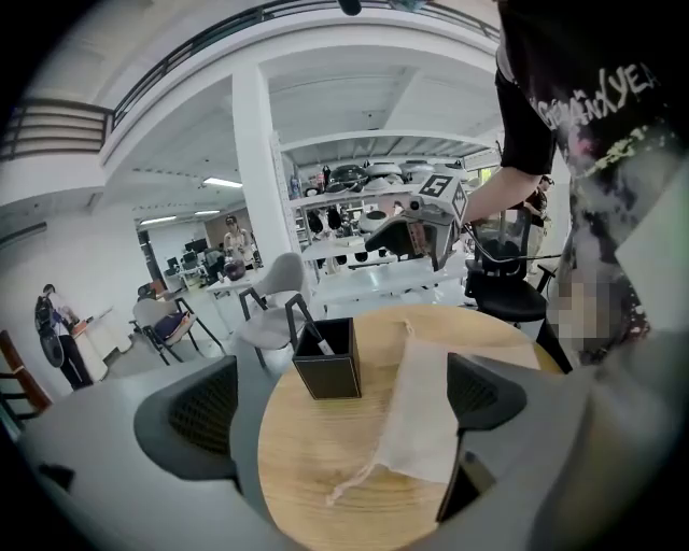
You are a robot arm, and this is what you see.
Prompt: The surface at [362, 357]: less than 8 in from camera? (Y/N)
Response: N

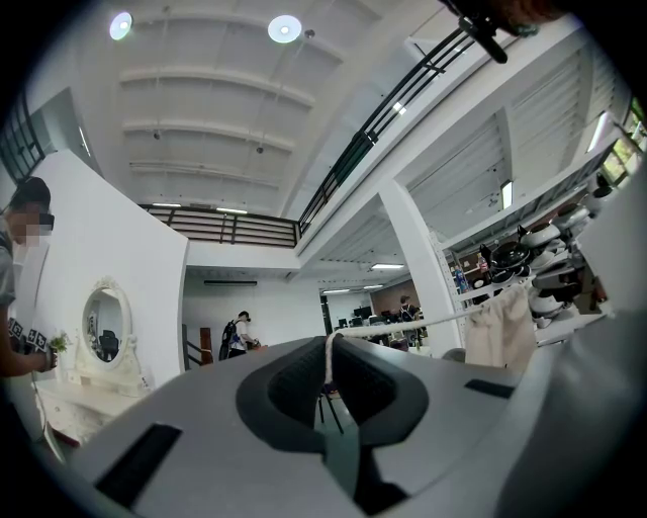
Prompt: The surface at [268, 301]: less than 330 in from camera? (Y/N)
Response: Y

